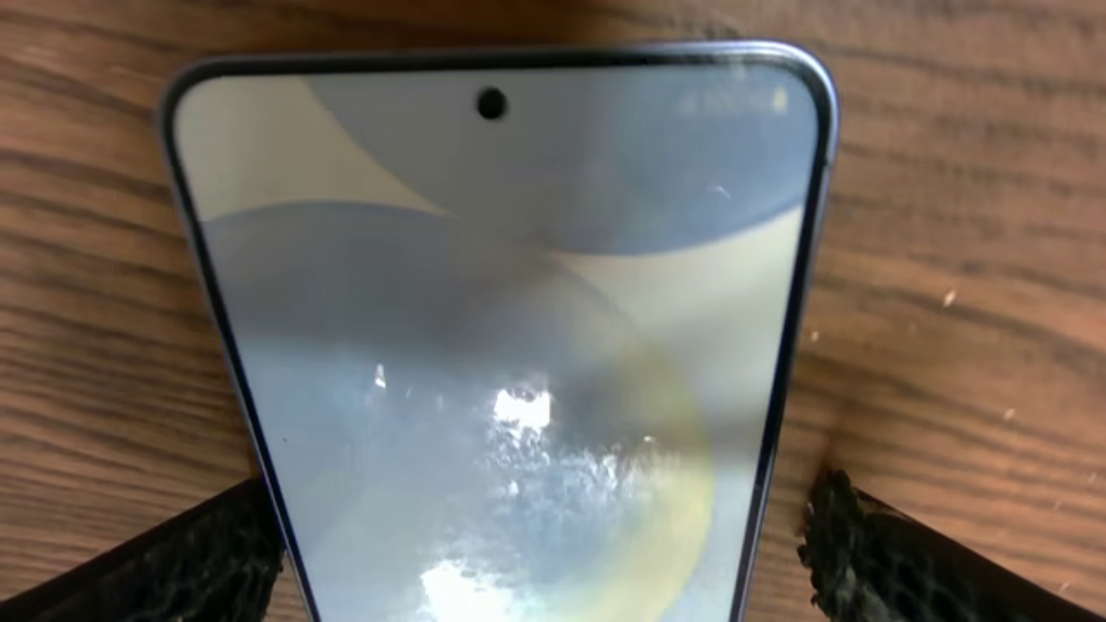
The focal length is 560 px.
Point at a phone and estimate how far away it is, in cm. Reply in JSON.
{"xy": [505, 227], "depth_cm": 7.0}
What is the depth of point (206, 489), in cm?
9.5
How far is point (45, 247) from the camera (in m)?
0.076
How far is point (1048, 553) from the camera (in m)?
0.103
